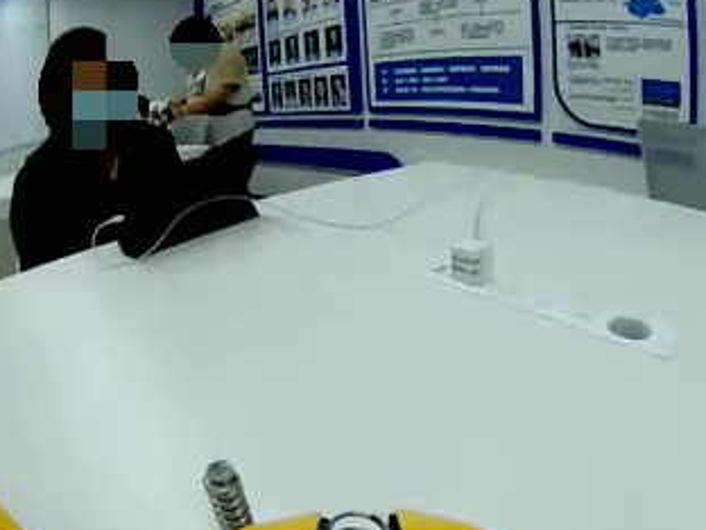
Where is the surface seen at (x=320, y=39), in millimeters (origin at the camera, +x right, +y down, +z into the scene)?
(-229, -1552, 3013)

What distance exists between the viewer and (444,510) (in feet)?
0.693

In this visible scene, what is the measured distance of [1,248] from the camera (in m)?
2.118

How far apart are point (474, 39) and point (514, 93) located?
36.4cm

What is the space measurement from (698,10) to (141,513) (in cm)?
219.4

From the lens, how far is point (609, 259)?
51.7 cm

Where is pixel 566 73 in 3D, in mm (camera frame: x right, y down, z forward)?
(971, -889, 1901)

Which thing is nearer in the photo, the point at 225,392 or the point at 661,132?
the point at 225,392

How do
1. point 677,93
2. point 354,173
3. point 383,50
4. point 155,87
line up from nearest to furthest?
point 677,93 < point 383,50 < point 354,173 < point 155,87

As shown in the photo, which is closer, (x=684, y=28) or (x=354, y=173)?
(x=684, y=28)

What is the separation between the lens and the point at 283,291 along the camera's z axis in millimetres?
483

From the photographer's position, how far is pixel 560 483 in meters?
0.219

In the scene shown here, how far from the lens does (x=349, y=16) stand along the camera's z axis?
2752 millimetres

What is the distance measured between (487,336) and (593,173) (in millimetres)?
1954

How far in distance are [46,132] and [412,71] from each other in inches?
130.47

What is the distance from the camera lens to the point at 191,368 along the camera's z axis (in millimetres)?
352

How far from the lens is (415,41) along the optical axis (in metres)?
2.465

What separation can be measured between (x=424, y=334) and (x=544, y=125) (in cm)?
204.2

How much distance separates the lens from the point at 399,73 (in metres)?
2.630

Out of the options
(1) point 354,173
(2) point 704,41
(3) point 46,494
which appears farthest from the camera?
(1) point 354,173

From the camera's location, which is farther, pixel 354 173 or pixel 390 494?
pixel 354 173

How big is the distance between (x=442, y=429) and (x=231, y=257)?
1.304 feet

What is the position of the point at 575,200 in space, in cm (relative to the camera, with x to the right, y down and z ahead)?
(40.6, -12.2, 79.8)
